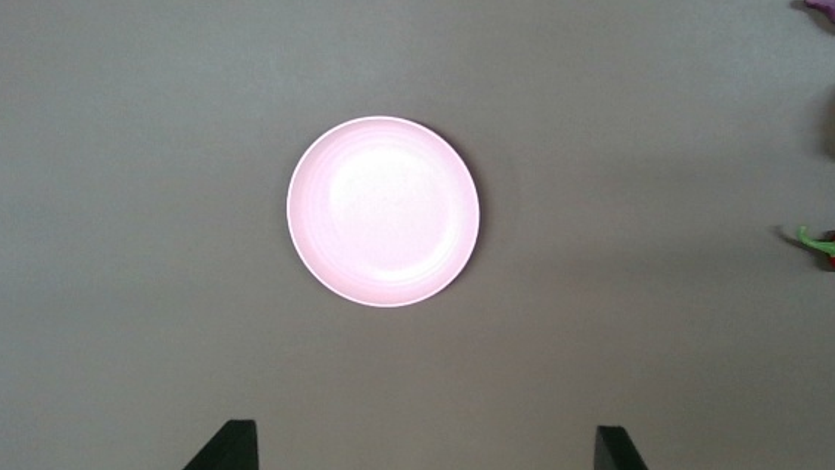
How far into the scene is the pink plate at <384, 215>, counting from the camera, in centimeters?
Looks like 60.5 cm.

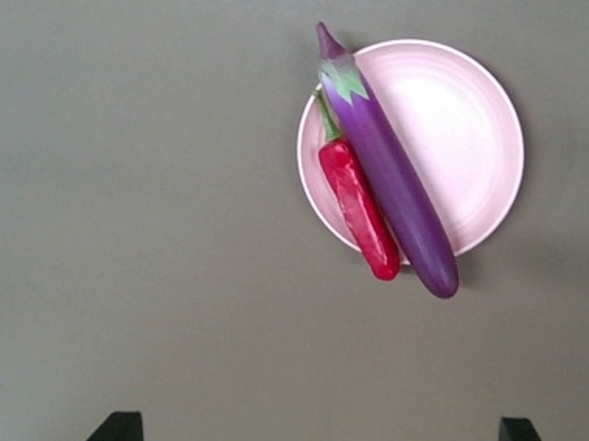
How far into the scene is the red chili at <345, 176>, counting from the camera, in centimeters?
Looks like 52.8 cm.

